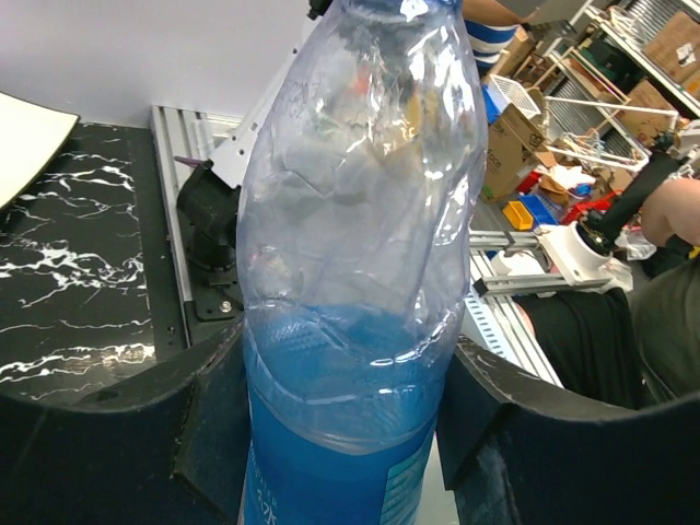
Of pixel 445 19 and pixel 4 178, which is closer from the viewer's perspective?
pixel 445 19

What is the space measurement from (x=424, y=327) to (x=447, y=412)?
0.03m

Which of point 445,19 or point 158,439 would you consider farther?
point 445,19

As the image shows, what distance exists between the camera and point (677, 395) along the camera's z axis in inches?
32.11

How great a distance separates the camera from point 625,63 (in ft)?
10.54

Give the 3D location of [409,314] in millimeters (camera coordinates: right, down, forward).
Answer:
(12, 10, 90)

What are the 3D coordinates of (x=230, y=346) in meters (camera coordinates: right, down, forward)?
(-0.030, 0.020, 0.106)

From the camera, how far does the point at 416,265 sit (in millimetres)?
88

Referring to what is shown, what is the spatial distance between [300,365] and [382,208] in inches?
1.47

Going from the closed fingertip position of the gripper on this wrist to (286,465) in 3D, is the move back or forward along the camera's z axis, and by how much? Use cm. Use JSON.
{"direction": "back", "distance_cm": 5.1}

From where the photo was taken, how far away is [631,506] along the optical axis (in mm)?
47

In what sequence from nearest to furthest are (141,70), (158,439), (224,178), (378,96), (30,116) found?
(158,439) < (378,96) < (224,178) < (30,116) < (141,70)

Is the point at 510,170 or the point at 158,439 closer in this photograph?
the point at 158,439

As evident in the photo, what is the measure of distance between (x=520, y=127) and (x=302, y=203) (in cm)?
270.2

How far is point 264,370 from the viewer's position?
95 mm

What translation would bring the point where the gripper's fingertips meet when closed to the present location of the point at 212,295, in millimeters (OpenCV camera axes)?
(-175, 18, 394)

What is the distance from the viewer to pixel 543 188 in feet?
9.35

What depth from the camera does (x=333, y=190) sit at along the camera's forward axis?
8.7 centimetres

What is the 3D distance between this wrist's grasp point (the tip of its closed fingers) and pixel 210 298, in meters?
0.43

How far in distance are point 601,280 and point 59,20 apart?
1.09 m

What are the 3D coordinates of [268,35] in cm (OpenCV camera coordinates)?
(-13.4, -37.2, 68.2)

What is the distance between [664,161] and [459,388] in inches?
33.72

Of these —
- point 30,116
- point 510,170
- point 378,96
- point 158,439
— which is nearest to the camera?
point 158,439

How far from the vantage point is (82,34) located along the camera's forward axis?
0.59 m

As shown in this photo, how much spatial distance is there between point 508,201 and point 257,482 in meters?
2.89

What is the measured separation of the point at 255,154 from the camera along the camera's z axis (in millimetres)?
99

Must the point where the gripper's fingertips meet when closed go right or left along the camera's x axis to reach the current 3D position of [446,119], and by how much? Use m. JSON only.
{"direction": "right", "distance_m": 0.022}
